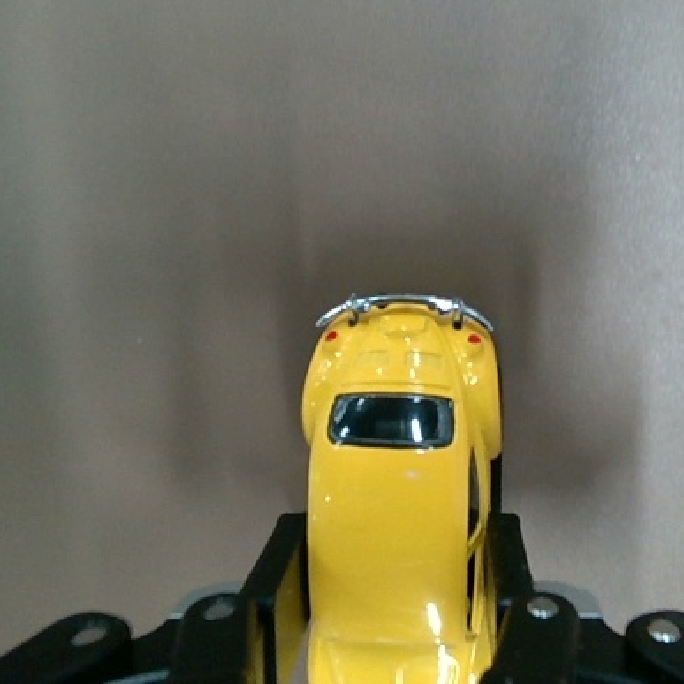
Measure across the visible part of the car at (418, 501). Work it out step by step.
Actual size ≈ 4.1 cm
Endpoints: (308, 501), (495, 501)
Apparent size = 495 - 308 = 187 px
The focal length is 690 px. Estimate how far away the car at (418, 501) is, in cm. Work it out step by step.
Depth = focal length * actual size / apparent size = 690 * 4.1 / 187 = 15.1 cm
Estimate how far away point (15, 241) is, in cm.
17.3
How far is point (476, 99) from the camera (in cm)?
15.9
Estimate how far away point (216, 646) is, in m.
0.10
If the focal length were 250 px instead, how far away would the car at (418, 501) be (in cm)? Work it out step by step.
Depth = focal length * actual size / apparent size = 250 * 4.1 / 187 = 5.5 cm
